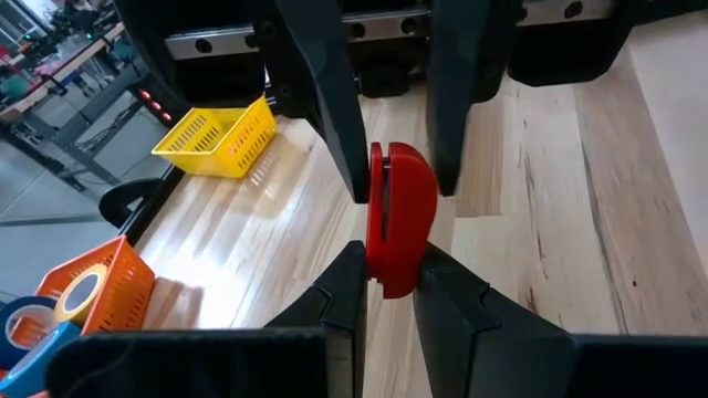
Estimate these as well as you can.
Of point (62,91) and point (467,59), the camera is closer to point (467,59).
Of point (187,86) and point (518,292), the one with the larger depth is point (518,292).
The scene depth at point (572,219) is 23 centimeters.
The z-distance from the camera to point (563,148) is 26 centimeters.
The real-world distance between point (563,148) and point (652,102) is approximately 7 centimeters.
